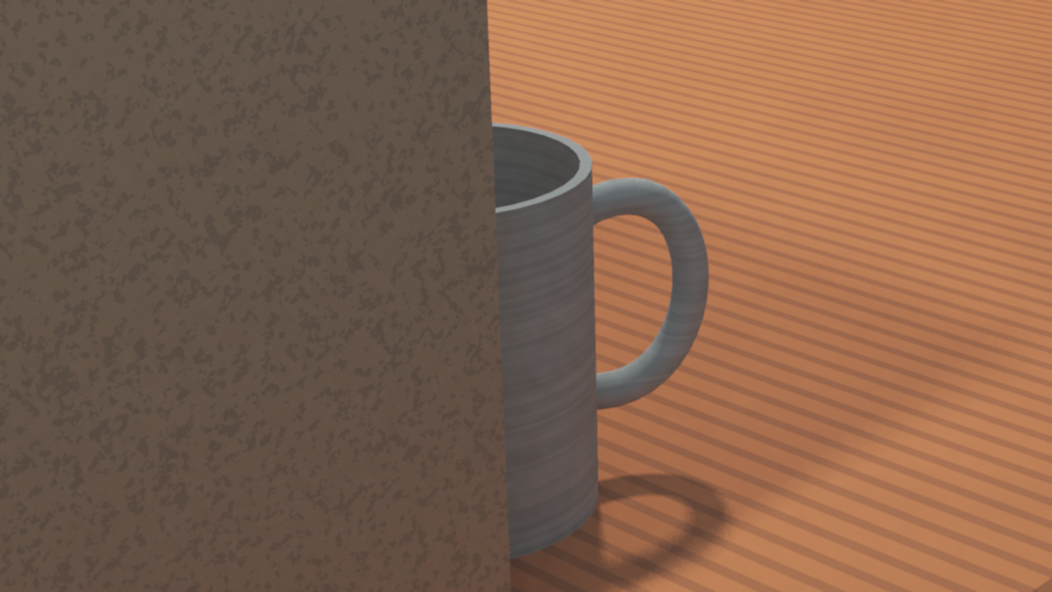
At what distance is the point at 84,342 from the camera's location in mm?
356

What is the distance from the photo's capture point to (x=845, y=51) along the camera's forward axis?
932 millimetres

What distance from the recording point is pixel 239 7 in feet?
1.171

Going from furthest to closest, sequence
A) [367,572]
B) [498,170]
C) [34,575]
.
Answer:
1. [498,170]
2. [367,572]
3. [34,575]

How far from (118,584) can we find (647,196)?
19.5cm

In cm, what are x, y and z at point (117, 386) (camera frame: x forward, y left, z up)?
(36.3, 7.6, -1.7)

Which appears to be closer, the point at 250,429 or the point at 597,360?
the point at 250,429

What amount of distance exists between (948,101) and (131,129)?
56.4 cm

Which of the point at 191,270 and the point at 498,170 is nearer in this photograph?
the point at 191,270

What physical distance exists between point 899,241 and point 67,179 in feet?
1.347

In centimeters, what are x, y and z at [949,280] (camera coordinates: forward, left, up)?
(65.9, -14.3, 0.5)

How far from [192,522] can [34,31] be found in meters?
0.104

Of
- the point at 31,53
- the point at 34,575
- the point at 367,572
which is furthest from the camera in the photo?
the point at 367,572

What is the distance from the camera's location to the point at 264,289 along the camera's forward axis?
37.8 cm

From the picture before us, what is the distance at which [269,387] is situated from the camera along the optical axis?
385 mm

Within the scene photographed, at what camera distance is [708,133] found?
819 mm

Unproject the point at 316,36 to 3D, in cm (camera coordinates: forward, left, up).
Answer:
(36.9, 3.9, 4.9)

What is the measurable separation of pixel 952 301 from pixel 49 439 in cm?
36.6

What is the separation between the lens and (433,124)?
1.289ft

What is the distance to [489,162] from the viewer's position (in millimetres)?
405

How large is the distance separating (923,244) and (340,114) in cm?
36.0

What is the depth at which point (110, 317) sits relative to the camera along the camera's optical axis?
1.174ft
